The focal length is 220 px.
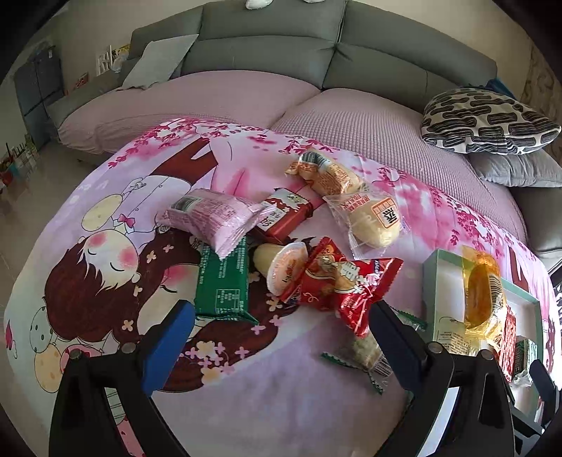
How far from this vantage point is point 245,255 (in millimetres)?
181

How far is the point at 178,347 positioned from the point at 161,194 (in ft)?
0.68

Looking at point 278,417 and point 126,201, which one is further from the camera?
point 126,201

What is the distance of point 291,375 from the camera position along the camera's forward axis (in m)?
0.15

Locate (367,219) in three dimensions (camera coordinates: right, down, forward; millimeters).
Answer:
(80, -21, 186)

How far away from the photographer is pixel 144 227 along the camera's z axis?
0.681 feet

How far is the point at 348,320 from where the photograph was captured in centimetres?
14.1

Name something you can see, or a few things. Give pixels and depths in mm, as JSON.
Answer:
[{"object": "green packet", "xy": [223, 283], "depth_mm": 164}, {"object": "red packet", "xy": [365, 292], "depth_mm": 150}, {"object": "pink blanket", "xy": [281, 404], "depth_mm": 132}]

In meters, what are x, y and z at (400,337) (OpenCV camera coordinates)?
(0.051, 0.040, 0.074)

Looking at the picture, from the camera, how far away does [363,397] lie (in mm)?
134

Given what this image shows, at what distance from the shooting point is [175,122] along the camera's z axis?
0.37m

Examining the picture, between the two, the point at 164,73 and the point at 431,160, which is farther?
the point at 164,73

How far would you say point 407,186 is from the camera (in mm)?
289

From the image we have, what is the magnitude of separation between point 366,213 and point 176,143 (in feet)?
1.04

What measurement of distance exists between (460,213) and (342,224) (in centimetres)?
25.3

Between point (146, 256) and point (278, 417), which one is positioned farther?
point (146, 256)

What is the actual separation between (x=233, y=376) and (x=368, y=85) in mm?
957

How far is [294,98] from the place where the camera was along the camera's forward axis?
0.57 meters
